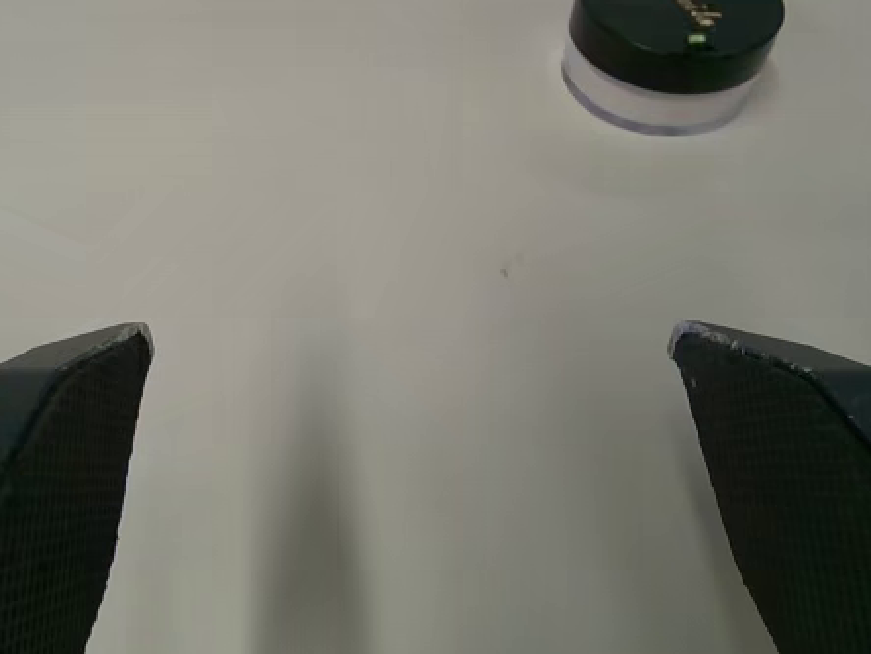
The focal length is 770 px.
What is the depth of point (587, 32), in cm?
19.7
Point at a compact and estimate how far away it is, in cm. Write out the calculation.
Pixel: (675, 22)
Endpoints: (571, 14), (764, 62)
Size in the image = √((764 - 571)² + (62 - 14)²) = 199 px
Actual size ≈ 4.9 cm
Distance from the camera = focal length × actual size / size in the image = 770 × 4.9 / 199 = 19.0 cm
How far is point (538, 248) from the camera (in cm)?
17.9
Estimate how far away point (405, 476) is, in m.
0.148
